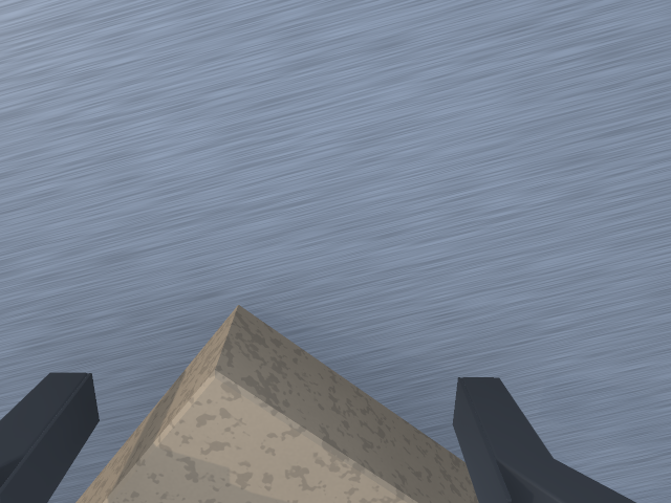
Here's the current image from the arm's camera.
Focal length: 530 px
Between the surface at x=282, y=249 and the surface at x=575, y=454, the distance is 0.09 meters.
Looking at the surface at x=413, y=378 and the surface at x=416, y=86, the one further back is the surface at x=413, y=378.
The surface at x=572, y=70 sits 0.10 meters from the camera.
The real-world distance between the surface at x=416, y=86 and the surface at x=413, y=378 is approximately 0.07 meters.
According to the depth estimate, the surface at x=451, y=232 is 0.11 meters from the camera.
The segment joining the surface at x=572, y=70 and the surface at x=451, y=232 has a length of 0.04 meters.
